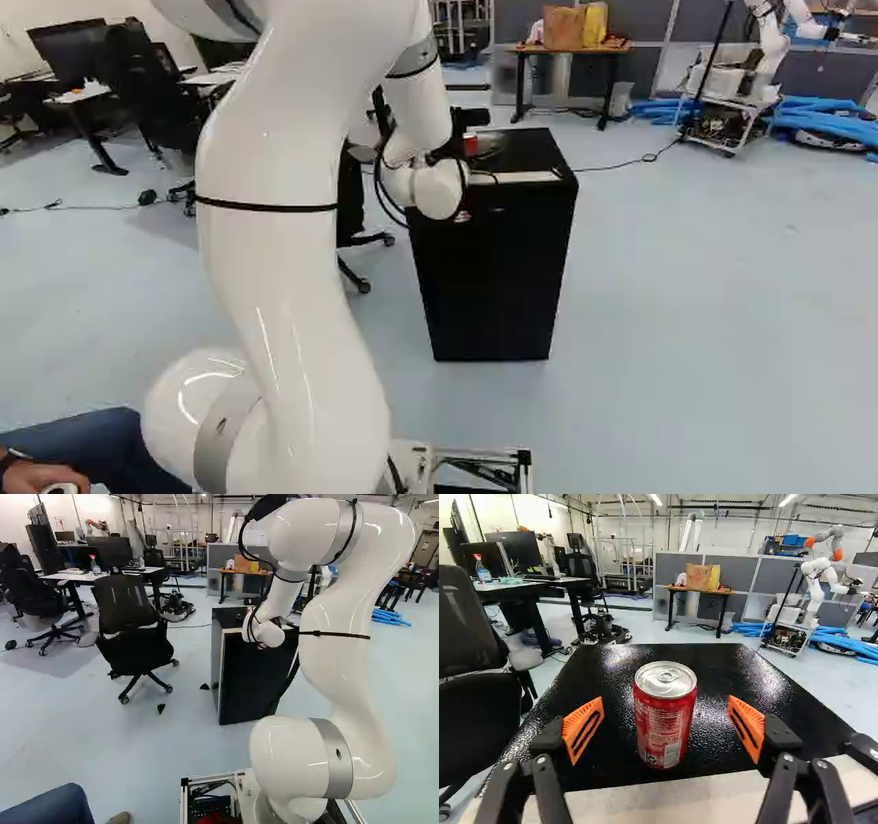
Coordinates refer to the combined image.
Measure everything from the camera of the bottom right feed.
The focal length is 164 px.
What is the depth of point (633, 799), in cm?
14.9
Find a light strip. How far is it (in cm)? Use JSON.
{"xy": [665, 799], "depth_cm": 15.0}
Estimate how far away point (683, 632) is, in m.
2.92
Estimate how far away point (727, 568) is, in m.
2.60
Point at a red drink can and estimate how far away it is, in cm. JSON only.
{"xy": [664, 723], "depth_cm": 14.3}
